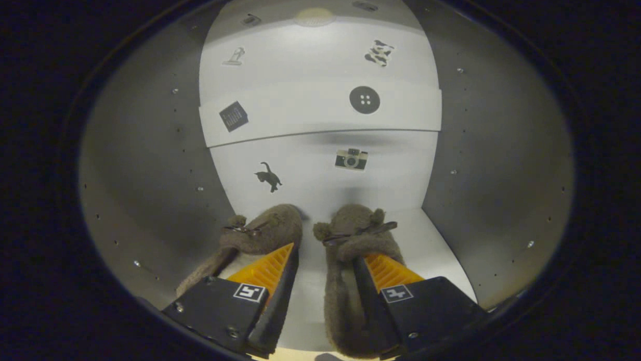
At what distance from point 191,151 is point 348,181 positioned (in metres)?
0.226

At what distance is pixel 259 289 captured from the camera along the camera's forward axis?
7.0 cm

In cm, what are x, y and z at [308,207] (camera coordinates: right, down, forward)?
(-1.9, 4.8, 26.1)

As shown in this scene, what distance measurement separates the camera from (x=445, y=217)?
0.194 m

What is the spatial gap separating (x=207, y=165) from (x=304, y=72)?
0.197 metres

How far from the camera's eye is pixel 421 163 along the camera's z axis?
0.217m

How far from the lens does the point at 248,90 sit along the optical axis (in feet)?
0.538

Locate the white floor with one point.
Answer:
(438,250)

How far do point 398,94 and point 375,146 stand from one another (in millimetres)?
87

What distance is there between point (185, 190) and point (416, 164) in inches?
12.63

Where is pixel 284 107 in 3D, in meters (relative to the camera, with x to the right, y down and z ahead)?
(-0.044, -0.099, 0.178)

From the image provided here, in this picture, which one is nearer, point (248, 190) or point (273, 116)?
point (273, 116)

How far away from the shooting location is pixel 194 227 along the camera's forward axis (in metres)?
0.168

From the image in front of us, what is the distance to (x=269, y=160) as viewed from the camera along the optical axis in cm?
21.7

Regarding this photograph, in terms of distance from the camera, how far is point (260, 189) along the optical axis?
24.4 centimetres

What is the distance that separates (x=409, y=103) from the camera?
0.563ft

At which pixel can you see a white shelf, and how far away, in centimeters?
(319, 115), 18.4 centimeters

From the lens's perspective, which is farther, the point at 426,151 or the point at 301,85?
the point at 426,151
